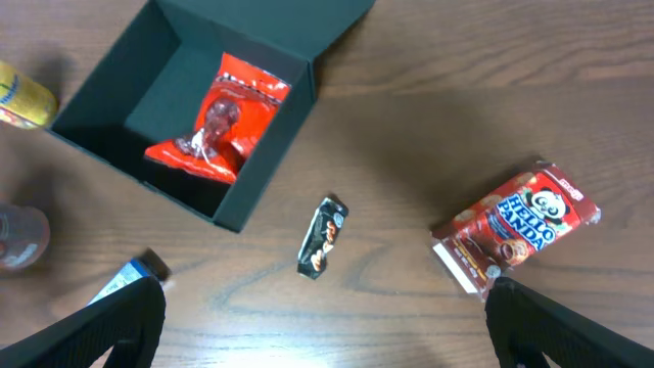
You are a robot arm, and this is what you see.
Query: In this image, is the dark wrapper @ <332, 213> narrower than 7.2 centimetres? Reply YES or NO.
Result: YES
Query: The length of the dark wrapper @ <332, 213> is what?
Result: It's about 8.1 centimetres long.
